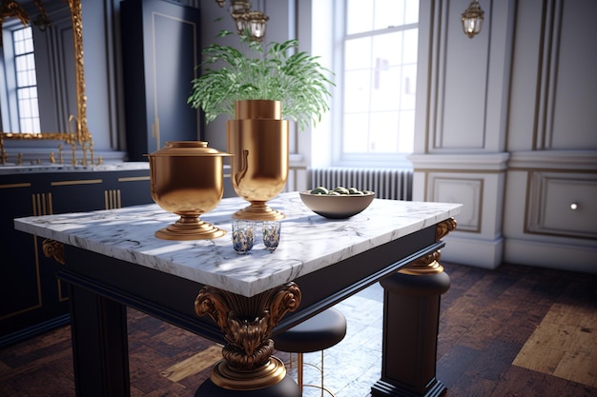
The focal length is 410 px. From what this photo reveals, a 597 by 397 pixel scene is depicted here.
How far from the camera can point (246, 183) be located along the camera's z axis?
125 cm

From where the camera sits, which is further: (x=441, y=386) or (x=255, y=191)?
(x=441, y=386)

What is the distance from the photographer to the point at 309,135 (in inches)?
192

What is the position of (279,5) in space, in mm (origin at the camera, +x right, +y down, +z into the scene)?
(-217, -2256, 4781)

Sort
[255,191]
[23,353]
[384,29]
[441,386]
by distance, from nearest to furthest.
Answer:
[255,191]
[441,386]
[23,353]
[384,29]

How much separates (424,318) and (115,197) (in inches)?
99.0

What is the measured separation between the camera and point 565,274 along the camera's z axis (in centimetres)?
355

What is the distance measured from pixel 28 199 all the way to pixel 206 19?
3.52 m

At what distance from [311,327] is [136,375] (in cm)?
113

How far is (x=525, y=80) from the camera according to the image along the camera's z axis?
3.69 metres

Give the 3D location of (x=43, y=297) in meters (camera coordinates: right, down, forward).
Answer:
(-1.60, 0.62, 2.57)

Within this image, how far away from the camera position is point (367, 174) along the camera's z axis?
179 inches

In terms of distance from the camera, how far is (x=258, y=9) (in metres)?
4.98

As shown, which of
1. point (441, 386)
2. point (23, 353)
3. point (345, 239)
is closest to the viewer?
point (345, 239)

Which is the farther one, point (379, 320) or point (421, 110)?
point (421, 110)

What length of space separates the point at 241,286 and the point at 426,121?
3788 millimetres

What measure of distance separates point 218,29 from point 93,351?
466 cm

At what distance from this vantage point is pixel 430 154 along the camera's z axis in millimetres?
4066

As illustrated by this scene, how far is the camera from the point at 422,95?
4.11m

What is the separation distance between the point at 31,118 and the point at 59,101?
0.38 meters

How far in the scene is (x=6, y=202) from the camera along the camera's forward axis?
2.41m

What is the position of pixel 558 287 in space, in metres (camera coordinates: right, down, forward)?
(2.06, 0.70, 3.25)

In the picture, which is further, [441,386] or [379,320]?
[379,320]
